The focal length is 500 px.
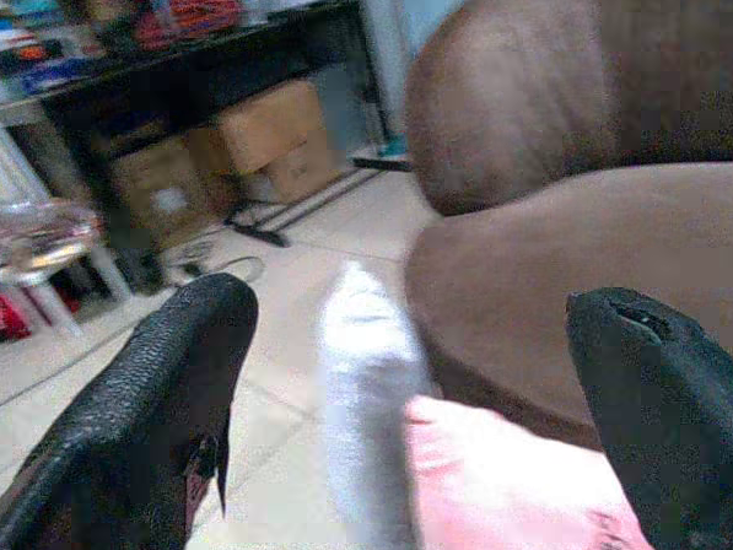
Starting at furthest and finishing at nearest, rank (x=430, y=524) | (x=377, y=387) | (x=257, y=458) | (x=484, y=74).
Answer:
(x=257, y=458), (x=484, y=74), (x=377, y=387), (x=430, y=524)

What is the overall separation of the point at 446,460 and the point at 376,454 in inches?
5.70

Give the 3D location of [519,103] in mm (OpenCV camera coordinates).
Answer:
(236, -262, 758)

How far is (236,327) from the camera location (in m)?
0.088

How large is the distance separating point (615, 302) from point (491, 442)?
0.427 m

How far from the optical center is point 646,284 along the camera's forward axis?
1.626 ft

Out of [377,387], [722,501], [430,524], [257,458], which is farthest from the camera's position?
[257,458]

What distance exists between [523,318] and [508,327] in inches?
0.70

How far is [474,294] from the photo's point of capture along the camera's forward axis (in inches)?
23.29

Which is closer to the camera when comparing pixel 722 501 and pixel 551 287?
pixel 722 501

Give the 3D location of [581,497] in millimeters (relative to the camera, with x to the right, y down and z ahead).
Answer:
(174, 181, 404)

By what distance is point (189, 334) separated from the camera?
0.073 meters

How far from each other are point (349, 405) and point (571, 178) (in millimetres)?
526

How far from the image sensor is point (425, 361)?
61.5 centimetres

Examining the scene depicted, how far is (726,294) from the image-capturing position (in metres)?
0.459

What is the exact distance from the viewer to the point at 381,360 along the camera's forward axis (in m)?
0.564

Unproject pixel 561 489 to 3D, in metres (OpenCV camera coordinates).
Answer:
(0.162, 0.178, 0.414)

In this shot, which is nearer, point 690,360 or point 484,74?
point 690,360

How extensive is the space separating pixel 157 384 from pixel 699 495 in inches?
2.84

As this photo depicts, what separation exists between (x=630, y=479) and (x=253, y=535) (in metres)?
0.905

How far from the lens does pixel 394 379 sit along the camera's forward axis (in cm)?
57.2

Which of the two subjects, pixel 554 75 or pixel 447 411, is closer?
pixel 447 411

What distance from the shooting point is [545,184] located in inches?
32.33
